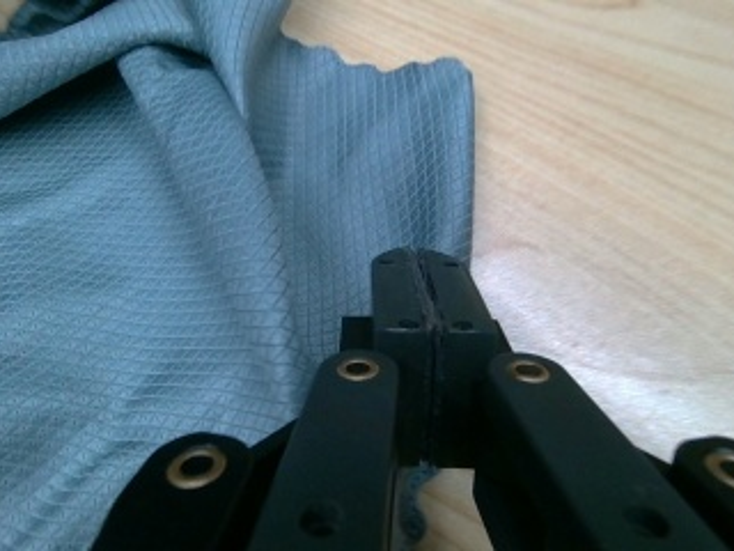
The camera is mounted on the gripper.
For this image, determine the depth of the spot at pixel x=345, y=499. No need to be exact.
The depth is 2 in.
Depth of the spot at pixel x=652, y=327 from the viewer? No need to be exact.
Maybe 4 in.
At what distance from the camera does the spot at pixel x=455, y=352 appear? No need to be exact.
Somewhere near 3 in.
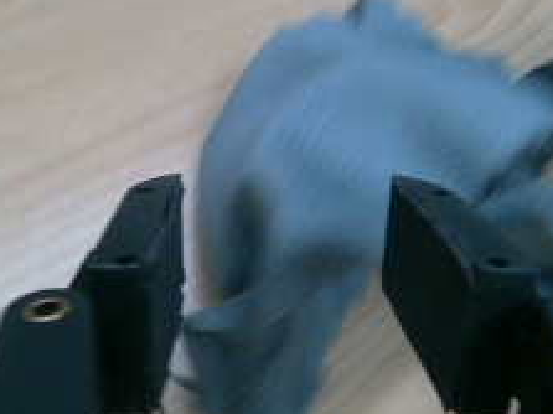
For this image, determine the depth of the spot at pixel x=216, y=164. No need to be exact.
The depth is 7 in.
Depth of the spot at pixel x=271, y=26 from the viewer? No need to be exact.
Maybe 9 in.
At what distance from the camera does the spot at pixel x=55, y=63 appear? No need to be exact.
Somewhere near 8 in.
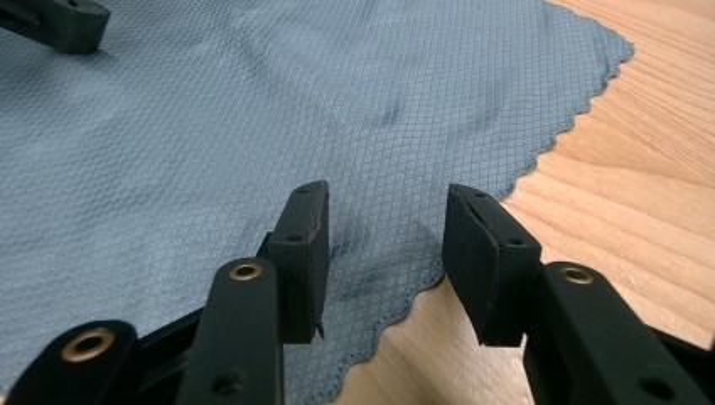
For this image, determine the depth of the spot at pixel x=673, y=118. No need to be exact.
The depth is 6 in.
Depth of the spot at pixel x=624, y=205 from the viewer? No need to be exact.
Maybe 5 in.
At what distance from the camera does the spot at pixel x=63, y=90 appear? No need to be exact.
Somewhere near 6 in.
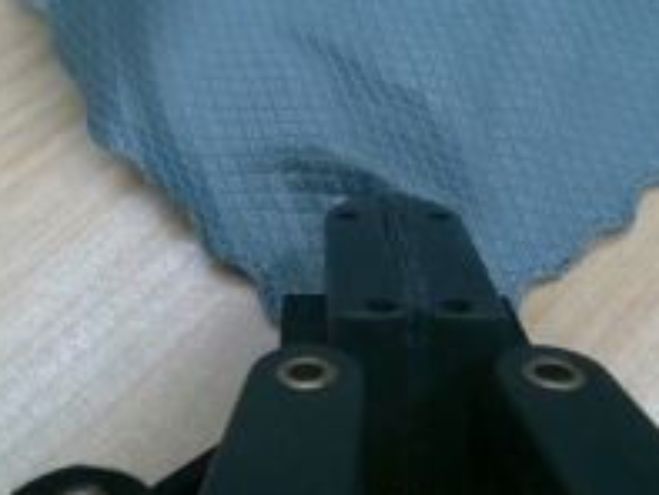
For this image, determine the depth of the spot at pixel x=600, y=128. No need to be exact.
The depth is 5 in.
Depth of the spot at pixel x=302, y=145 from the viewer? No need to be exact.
Maybe 4 in.
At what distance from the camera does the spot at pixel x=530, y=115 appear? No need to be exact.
Somewhere near 5 in.
